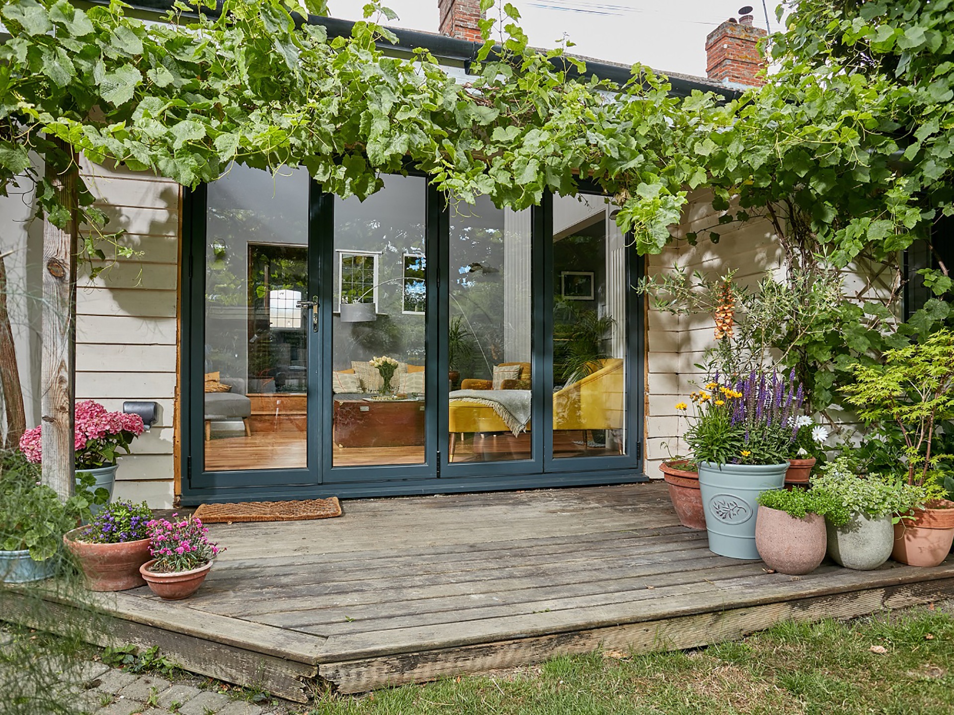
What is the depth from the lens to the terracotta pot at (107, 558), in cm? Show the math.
Edges: (63, 540), (150, 540)
Actual size parallel to the image plane ~ 31.0 cm
Apparent size = 150 - 63 = 87 px
Focal length ~ 610 px
Distance from the camera = focal length * actual size / apparent size = 610 * 31.0 / 87 = 217.4 cm
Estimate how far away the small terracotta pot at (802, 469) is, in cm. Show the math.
Edges: (785, 483), (815, 459)
Actual size parallel to the image plane ~ 19.2 cm
Apparent size = sqrt((815 - 785)**2 + (483 - 459)**2) = 38 px
Distance from the camera = focal length * actual size / apparent size = 610 * 19.2 / 38 = 308.2 cm
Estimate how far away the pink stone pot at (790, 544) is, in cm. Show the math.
Edges: (755, 540), (826, 540)
Actual size parallel to the image plane ~ 28.4 cm
Apparent size = 826 - 755 = 71 px
Distance from the camera = focal length * actual size / apparent size = 610 * 28.4 / 71 = 244.0 cm
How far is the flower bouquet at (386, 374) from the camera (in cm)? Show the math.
Edges: (383, 355), (383, 395)
Actual size parallel to the image plane ~ 25.3 cm
Apparent size = 395 - 355 = 40 px
Distance from the camera = focal length * actual size / apparent size = 610 * 25.3 / 40 = 385.8 cm
